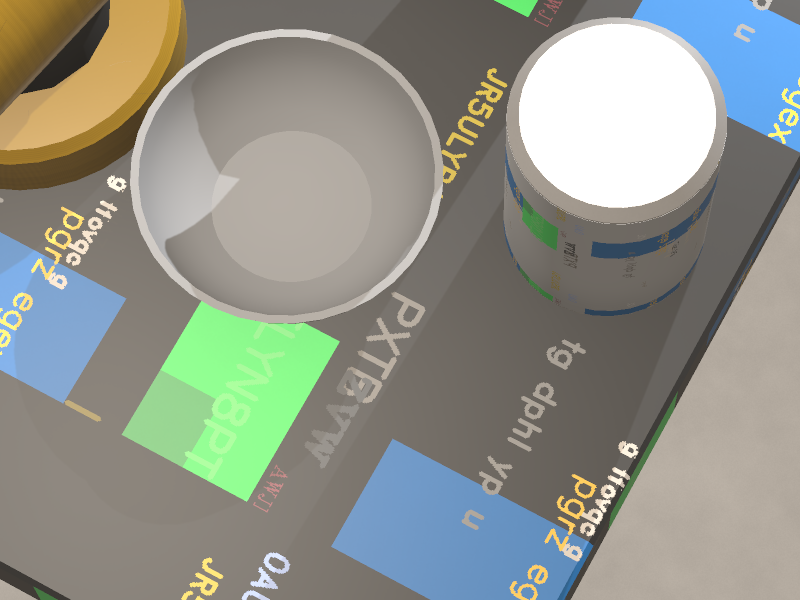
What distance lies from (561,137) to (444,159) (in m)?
0.122

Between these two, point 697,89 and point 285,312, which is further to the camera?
point 285,312

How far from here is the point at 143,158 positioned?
115.7 centimetres

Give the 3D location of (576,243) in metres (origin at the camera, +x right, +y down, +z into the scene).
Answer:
(0.060, -0.019, 1.098)

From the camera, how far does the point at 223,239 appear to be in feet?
3.872

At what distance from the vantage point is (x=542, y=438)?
1159 mm

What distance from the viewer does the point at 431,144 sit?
115.4 centimetres

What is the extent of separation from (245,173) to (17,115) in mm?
87

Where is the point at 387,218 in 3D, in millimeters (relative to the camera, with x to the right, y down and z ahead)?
(-5, -30, 1176)

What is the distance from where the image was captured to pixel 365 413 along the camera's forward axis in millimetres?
1163

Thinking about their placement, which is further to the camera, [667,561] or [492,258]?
[667,561]

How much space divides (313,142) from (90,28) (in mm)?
96

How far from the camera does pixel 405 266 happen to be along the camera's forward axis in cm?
114.0

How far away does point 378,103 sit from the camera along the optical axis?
117.7cm

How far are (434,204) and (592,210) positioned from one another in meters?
0.093

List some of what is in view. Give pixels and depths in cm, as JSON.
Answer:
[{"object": "can", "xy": [611, 165], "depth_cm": 107.3}]

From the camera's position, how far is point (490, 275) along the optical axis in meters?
1.178
